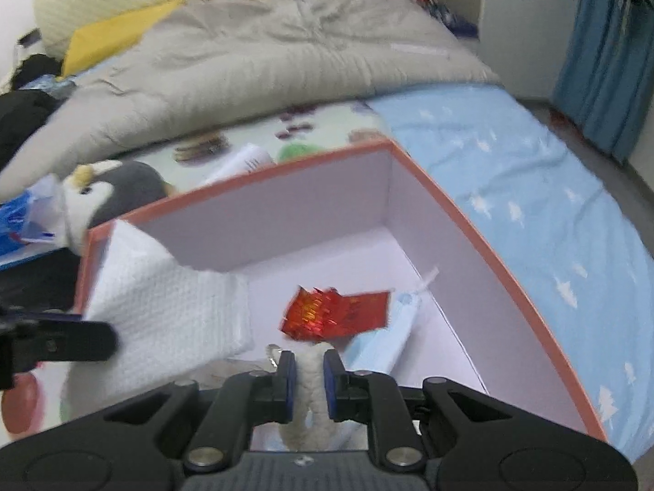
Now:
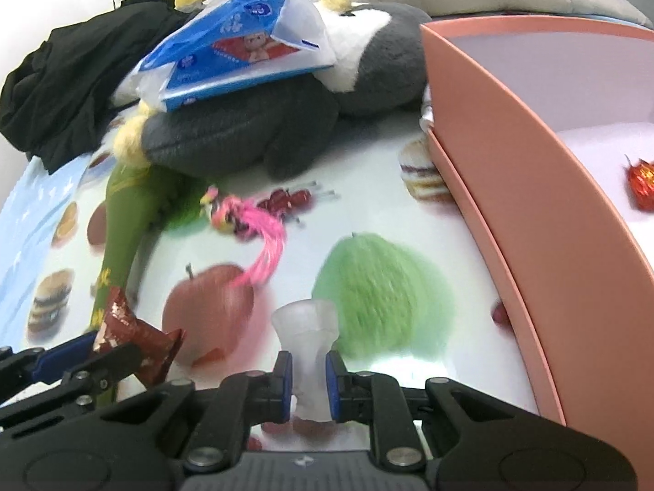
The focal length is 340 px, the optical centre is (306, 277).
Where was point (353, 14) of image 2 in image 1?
[90, 188]
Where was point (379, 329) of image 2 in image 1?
hidden
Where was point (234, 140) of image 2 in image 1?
[22, 294]
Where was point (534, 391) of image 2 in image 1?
hidden
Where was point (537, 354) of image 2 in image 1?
hidden
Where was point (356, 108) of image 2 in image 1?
hidden
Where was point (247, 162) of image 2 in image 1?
[37, 301]
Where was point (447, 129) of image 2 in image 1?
hidden
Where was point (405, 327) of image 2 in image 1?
hidden
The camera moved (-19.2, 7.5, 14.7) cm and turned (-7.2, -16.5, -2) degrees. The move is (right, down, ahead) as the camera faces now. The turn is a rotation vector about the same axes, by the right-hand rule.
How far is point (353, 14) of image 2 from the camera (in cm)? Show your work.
Same point in image 1: (90, 188)
Lens distortion: too large to triangulate
Depth by eye: about 23.3 cm
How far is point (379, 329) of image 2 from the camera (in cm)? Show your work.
Same point in image 1: hidden, so can't triangulate
Depth by eye: about 20.4 cm
